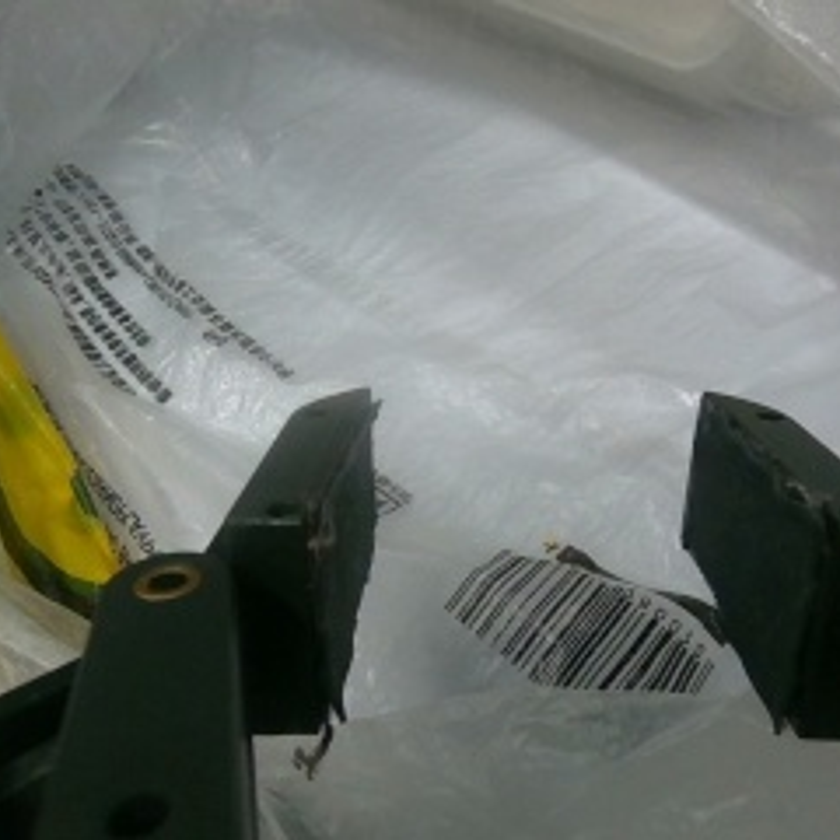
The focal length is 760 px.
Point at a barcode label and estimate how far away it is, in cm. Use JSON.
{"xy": [596, 635], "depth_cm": 11.4}
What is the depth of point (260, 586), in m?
0.075
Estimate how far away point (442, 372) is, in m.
0.160
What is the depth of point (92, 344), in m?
0.172
